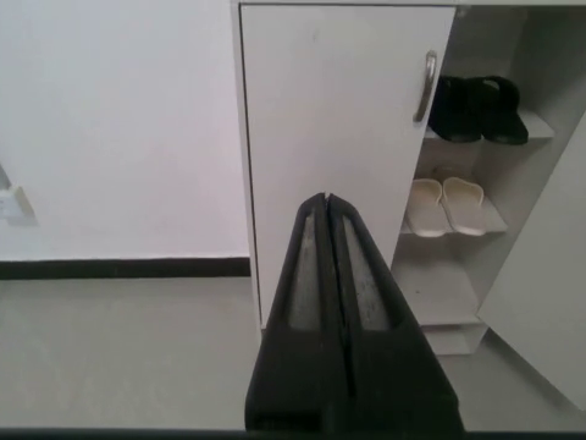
100 centimetres: is the surface at (90, 109) farther than that from the camera? Yes or no?
No
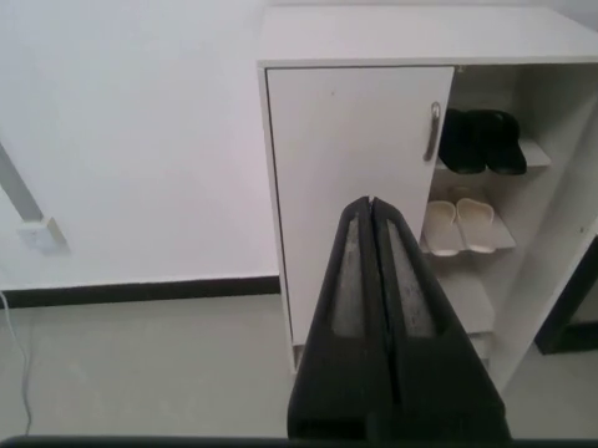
32 centimetres: is the surface at (280, 107) farther than that from the camera? Yes or no?
Yes
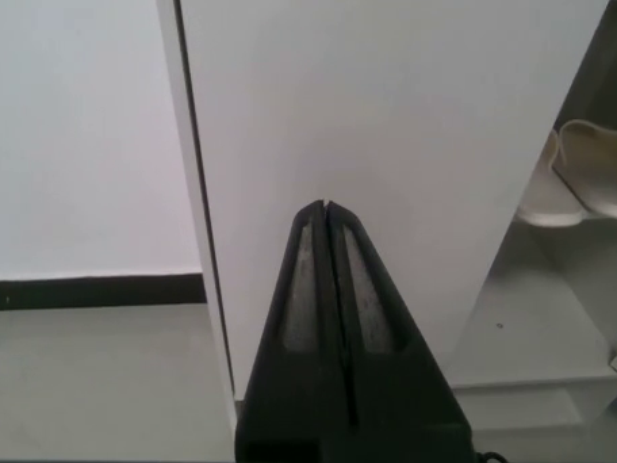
56 centimetres: is the surface at (265, 103) farther than that from the camera? Yes or no?
No
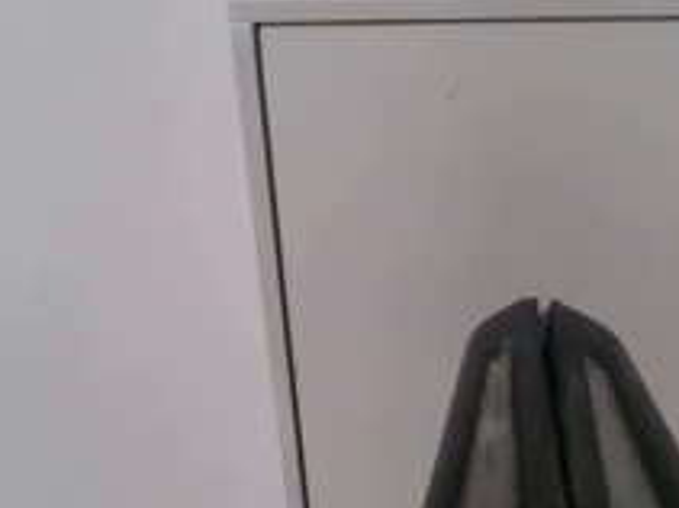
57 centimetres: is the surface at (130, 152) farther than that from the camera? Yes or no?
Yes
